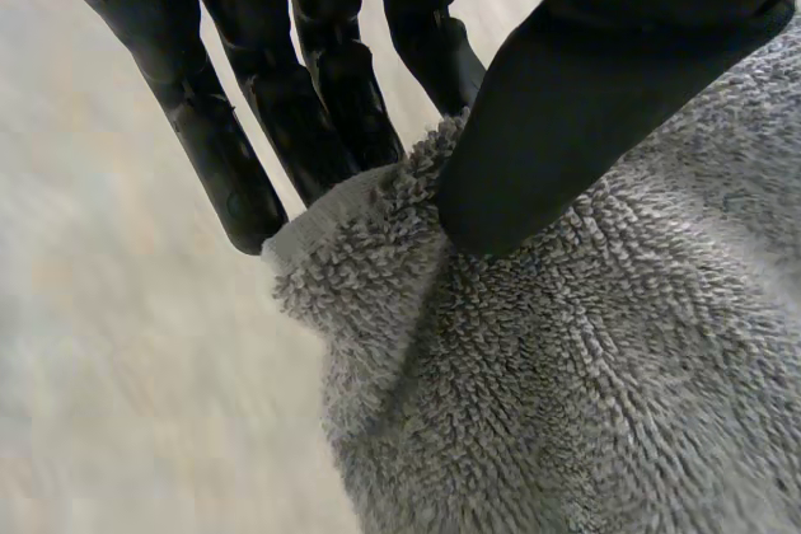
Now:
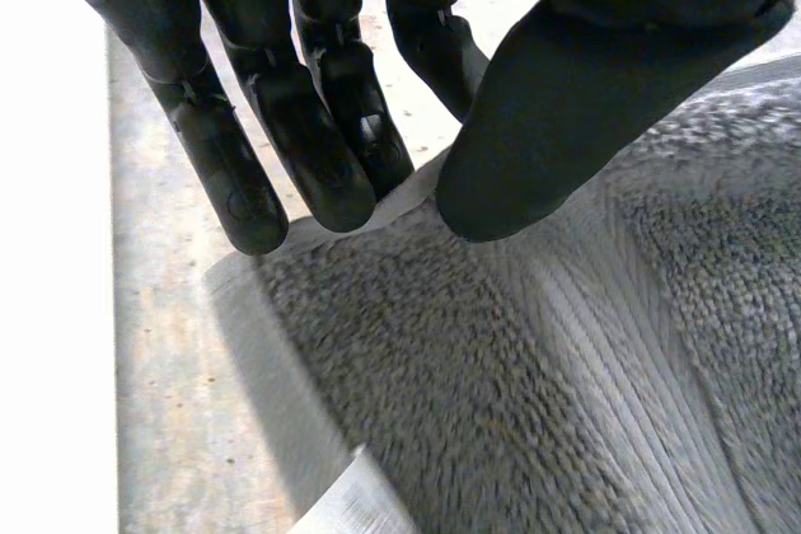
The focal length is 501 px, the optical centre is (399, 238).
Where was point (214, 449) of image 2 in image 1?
out of view
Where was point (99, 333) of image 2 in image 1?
out of view
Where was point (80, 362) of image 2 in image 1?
out of view
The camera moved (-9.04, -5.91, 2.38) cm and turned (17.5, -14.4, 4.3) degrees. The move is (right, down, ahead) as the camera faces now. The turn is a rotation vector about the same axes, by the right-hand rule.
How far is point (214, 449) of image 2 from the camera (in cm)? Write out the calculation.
Same point in image 1: out of view, so can't triangulate
Estimated depth ≈ 54.9 cm
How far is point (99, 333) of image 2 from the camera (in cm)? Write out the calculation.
Same point in image 1: out of view, so can't triangulate
Estimated depth ≈ 59.8 cm
